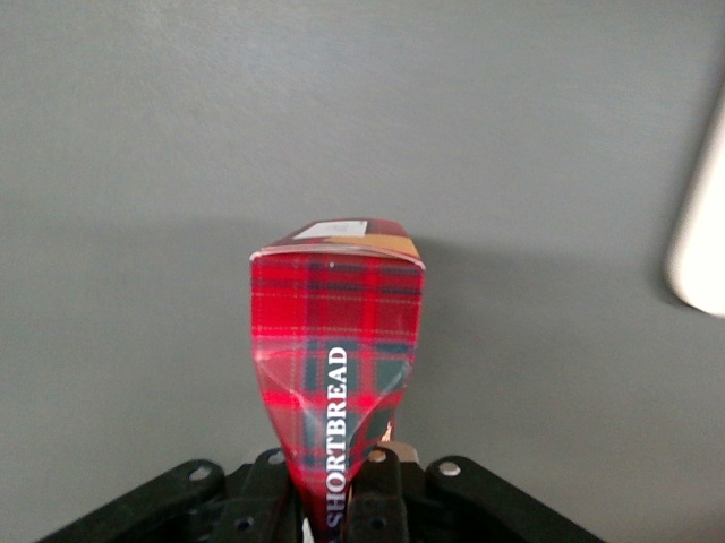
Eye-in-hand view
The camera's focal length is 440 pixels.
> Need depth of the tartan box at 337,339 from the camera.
10 centimeters
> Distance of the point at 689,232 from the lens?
30 centimeters
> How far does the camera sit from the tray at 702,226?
30 centimeters
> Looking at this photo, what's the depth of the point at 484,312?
31 centimeters
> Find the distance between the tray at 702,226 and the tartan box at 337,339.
31 centimeters
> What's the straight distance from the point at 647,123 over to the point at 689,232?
8 centimeters
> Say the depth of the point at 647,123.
28 centimeters
